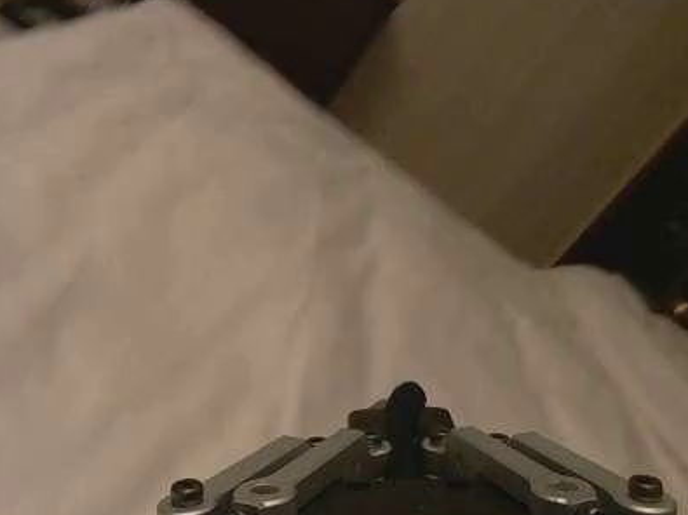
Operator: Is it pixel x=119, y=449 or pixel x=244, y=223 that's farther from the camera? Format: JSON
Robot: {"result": "pixel x=244, y=223"}
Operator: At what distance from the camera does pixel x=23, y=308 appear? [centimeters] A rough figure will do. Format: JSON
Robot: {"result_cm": 42}
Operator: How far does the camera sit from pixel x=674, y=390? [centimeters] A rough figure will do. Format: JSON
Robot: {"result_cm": 113}
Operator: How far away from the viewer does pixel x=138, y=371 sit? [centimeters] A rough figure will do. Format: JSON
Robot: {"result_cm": 45}
